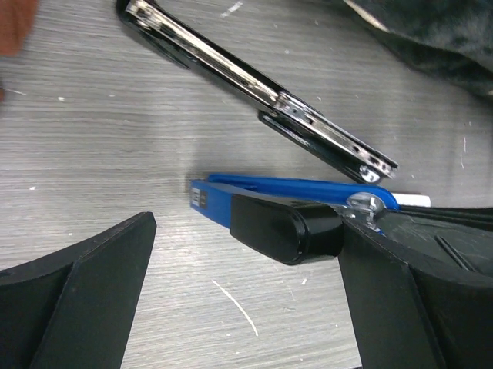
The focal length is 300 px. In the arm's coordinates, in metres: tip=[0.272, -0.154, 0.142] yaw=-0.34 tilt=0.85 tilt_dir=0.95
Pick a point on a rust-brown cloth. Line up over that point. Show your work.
Rust-brown cloth: at (18, 13)
Spot straight below the gripper: (221, 206)
Error right in the image ≈ -0.126 m
Error up in the image ≈ 0.126 m
Image right, in the arm's axes = (cos(yaw), sin(yaw)) = (cos(-0.34), sin(-0.34)) = (0.943, -0.333)
Image up, in the arm's axes = (-sin(yaw), cos(yaw)) = (0.333, 0.943)
Move = error right * image right + error up * image up = -0.126 * (0.943, -0.333) + 0.126 * (0.333, 0.943) = (-0.077, 0.161) m
New position = tip + move = (0.272, -0.154) + (-0.077, 0.161) = (0.195, 0.007) m
Length of the move = sqrt((-0.077)^2 + 0.161^2) = 0.178 m
Lined up before the move (within 0.02 m)? 0.178 >= 0.02, so no
